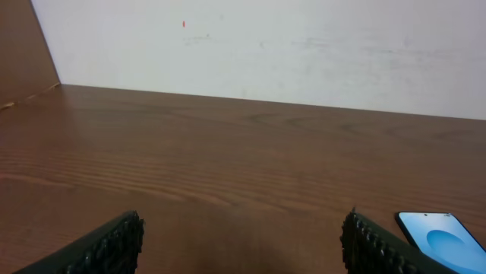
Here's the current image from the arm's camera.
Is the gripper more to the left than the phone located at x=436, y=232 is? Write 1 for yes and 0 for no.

1

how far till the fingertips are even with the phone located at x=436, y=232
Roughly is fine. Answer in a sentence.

Projected onto the approach axis, the distance from the fingertips to the phone located at x=436, y=232 comes to 14 centimeters.

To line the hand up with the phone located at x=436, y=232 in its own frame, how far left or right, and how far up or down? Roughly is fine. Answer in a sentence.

To line the gripper up with the phone located at x=436, y=232 in its own frame, it should move 23 centimeters right and 15 centimeters down.

